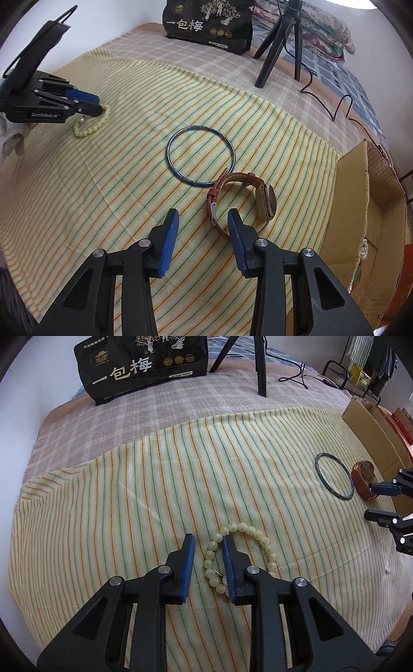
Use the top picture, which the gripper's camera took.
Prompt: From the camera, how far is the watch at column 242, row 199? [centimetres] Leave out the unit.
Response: 13.9

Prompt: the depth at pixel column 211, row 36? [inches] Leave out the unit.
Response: 10.4

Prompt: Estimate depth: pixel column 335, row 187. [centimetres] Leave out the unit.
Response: 14.8

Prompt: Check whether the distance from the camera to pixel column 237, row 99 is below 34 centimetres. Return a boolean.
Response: True

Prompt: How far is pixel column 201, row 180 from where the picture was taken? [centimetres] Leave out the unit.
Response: 14.4

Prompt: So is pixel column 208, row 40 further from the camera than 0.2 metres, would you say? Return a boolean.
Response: True

